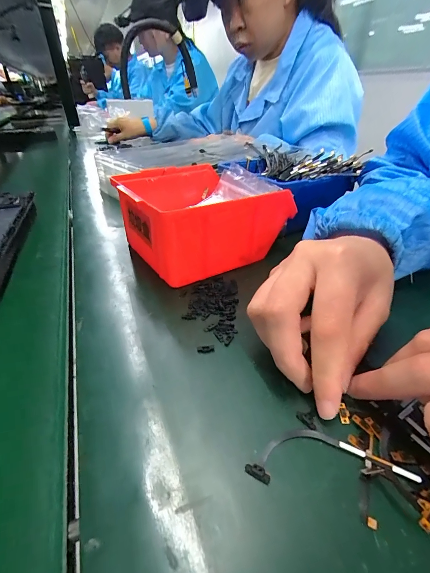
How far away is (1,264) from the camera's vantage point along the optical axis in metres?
0.247

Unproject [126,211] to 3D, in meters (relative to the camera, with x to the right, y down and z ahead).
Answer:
(-0.083, -0.071, 0.278)

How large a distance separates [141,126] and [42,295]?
2.299 feet

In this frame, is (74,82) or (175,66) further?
(74,82)

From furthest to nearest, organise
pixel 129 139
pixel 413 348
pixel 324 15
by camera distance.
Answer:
1. pixel 129 139
2. pixel 324 15
3. pixel 413 348

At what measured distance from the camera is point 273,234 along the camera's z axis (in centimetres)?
27.0

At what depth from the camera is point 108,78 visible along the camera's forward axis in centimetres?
196.8

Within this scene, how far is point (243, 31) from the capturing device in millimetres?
551

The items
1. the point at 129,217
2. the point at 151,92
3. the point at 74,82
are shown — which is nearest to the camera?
the point at 129,217

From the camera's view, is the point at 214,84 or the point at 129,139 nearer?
the point at 129,139

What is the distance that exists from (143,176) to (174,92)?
1.080 metres

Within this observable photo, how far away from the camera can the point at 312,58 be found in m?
0.543

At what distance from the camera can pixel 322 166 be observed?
0.317 meters

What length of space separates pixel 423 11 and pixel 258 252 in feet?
7.376

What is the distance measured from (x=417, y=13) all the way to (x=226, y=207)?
2253mm

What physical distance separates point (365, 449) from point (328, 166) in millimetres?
277

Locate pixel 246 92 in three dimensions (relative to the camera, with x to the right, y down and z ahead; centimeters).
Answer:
(7.5, -46.0, 70.0)

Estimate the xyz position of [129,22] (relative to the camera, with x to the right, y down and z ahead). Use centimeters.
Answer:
(-27.0, -83.7, 93.5)

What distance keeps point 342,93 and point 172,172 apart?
0.443 m

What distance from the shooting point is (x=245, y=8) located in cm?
51.9

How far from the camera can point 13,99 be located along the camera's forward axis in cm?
203.6

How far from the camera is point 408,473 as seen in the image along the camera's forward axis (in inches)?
4.84

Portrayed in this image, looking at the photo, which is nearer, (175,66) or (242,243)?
(242,243)
